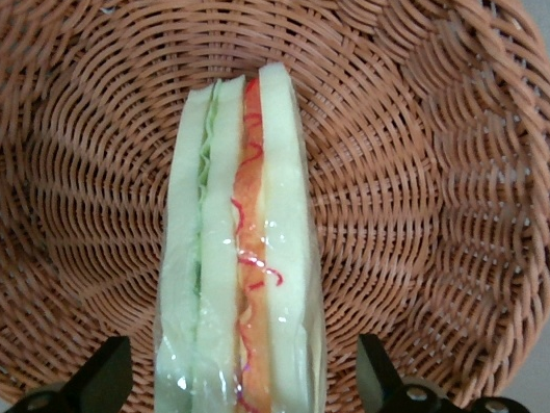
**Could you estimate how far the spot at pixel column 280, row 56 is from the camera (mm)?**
183 mm

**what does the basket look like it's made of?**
woven wicker or rattan

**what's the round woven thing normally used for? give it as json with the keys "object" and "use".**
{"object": "basket", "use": "holding or carrying things"}

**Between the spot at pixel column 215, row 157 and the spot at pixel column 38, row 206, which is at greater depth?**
the spot at pixel column 38, row 206

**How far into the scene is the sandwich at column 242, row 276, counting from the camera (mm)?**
124 mm

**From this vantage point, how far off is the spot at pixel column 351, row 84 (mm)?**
180 mm

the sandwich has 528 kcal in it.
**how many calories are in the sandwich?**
the sandwich has 528 kcal.

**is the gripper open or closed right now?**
open

